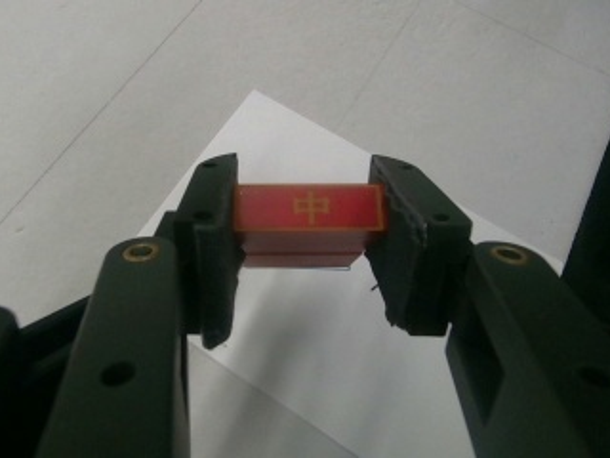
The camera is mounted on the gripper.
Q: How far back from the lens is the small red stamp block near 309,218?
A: 3.9 in.
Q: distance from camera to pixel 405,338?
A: 6.2 in.
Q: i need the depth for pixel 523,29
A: 8.5 in.
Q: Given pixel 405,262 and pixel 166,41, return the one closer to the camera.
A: Pixel 405,262.
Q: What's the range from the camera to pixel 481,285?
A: 3.0 in.
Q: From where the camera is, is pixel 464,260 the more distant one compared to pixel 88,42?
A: No.
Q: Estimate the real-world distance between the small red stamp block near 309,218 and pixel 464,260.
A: 1.4 in.
